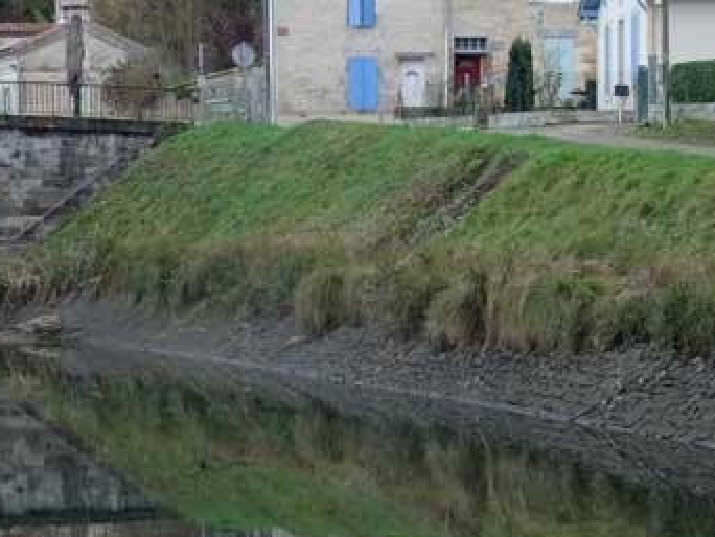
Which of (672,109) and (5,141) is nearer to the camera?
(672,109)

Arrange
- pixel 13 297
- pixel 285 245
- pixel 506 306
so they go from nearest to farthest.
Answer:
1. pixel 506 306
2. pixel 285 245
3. pixel 13 297

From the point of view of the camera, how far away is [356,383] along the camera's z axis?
102 feet

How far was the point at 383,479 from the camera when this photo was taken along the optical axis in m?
22.9

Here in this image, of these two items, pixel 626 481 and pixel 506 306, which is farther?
pixel 506 306

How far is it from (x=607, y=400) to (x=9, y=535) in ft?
27.2

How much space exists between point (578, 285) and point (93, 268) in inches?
770

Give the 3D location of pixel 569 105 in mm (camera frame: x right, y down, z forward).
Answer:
(4818, -3698, 50235)

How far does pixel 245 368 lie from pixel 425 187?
17.1ft

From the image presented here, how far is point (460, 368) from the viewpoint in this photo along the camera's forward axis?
28982 mm

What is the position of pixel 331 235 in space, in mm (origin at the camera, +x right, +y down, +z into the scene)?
(-444, -567, 37480)

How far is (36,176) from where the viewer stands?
5121 centimetres

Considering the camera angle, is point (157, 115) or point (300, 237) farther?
point (157, 115)

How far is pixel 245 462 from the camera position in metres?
24.5

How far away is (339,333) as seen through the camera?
33.4m

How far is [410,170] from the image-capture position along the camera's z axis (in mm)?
39911

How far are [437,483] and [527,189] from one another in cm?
1291

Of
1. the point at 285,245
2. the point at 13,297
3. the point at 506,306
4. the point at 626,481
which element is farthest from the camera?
the point at 13,297

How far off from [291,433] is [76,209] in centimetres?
2499

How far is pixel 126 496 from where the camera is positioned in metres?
22.1

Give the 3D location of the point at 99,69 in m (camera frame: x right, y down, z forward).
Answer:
(-6.95, -5.34, 59.46)

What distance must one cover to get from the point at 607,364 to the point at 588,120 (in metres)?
19.7

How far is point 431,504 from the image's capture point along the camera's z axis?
21203 millimetres
